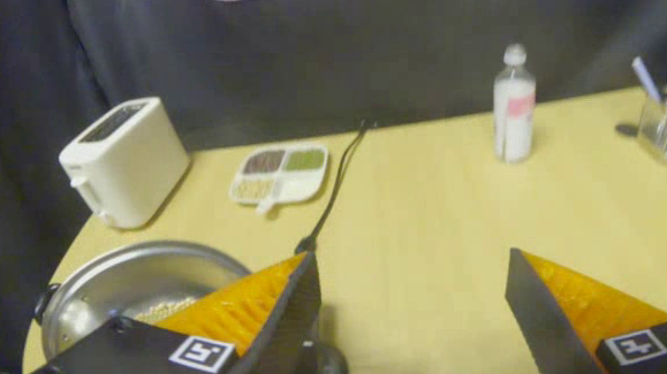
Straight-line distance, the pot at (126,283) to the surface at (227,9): 51 centimetres.
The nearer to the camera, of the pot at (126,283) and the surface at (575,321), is the surface at (575,321).
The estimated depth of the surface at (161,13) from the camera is 58 centimetres.
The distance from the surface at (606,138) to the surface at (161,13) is 84 centimetres.
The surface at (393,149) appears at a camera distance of 63 centimetres.
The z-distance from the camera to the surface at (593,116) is 55 centimetres.
